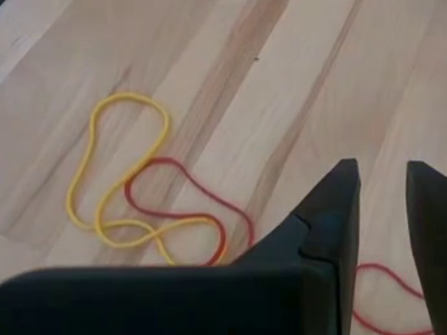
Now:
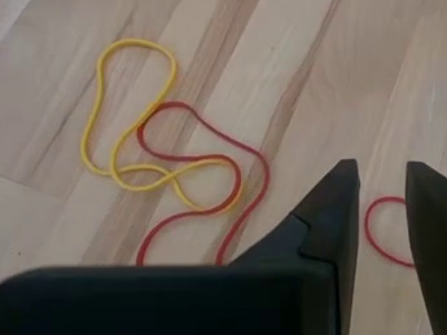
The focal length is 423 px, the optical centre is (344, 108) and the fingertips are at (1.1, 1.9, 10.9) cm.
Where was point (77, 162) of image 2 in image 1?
[61, 213]
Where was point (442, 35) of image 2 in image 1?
[426, 105]
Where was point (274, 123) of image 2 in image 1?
[261, 184]
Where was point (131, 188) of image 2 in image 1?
[114, 244]
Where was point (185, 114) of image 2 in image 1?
[175, 170]
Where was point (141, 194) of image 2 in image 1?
[123, 251]
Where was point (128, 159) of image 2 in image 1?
[114, 214]
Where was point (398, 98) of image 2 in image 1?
[383, 162]
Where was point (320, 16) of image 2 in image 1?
[311, 81]
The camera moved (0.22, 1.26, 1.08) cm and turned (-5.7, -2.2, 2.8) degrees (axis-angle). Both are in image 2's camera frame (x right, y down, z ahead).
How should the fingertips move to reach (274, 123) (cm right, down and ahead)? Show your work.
In image 1: (261, 184)
Lens distortion: small
With the camera's turn undone = (261, 184) rotated by (5.7, 2.2, -2.8) degrees = (281, 144)
Parallax in y = 144 - 123 = 21 px
Pixels from centre = 144 - 108 = 36 px
Depth = (focal length * move down - pixels from centre * move ahead) / parallax = (423 * 1.26 - 36 * 1.08) / 21 = (532.98 - 38.88) / 21 = 494.1 / 21 = 23.5 cm
Right of the camera = (x - centre x) * depth / focal length = (274 - 344) * 23.5 / 423 = -3.9 cm
Down from the camera = (y - centre y) * depth / focal length = (123 - 108) * 23.5 / 423 = 0.8 cm
From the fingertips = (right, down, depth) - fingertips = (-3.9, 0.8, 23.5) - (1.1, 1.9, 10.9) = (-5.0, -1.1, 12.6) cm
Is that point where the fingertips would close? no
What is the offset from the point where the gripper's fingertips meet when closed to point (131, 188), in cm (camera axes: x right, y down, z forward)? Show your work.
In image 1: (114, 244)
Lens distortion: small
With the camera's turn undone = (114, 244) rotated by (5.7, 2.2, -2.8) degrees = (146, 207)
Parallax in y = 207 - 188 = 19 px
Pixels from centre = 207 - 108 = 99 px
Depth = (focal length * move down - pixels from centre * move ahead) / parallax = (423 * 1.26 - 99 * 1.08) / 19 = (532.98 - 106.92) / 19 = 426.06 / 19 = 22.4 cm
Right of the camera = (x - centre x) * depth / focal length = (131 - 344) * 22.4 / 423 = -11.3 cm
Down from the camera = (y - centre y) * depth / focal length = (188 - 108) * 22.4 / 423 = 4.2 cm
From the fingertips = (right, down, depth) - fingertips = (-11.3, 4.2, 22.4) - (1.1, 1.9, 10.9) = (-12.4, 2.3, 11.5) cm
Is that point where the fingertips would close? no
